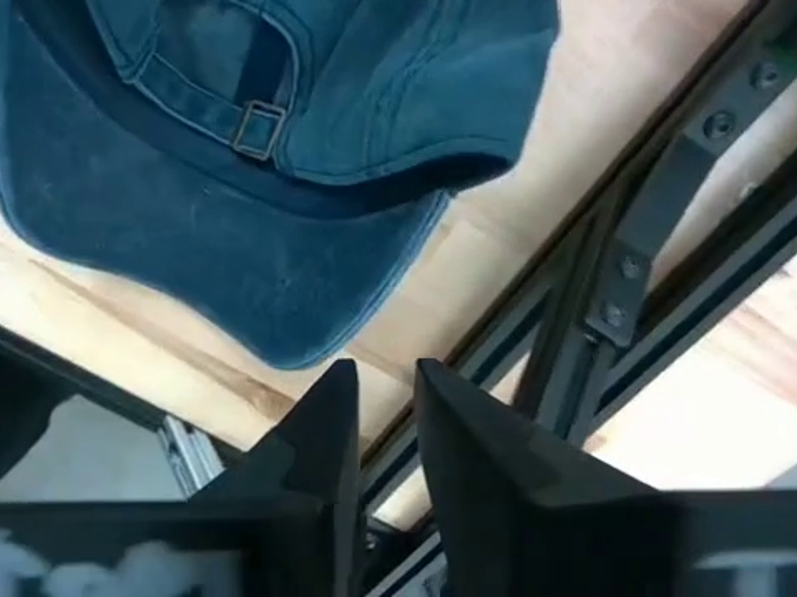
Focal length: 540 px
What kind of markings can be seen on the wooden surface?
The pale wood has streaky brown grain running along it.
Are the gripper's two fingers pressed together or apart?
Slightly apart
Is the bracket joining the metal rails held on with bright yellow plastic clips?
No, the dark bracket is held on with metal screws or bolts.
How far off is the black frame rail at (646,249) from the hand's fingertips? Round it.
13 centimetres
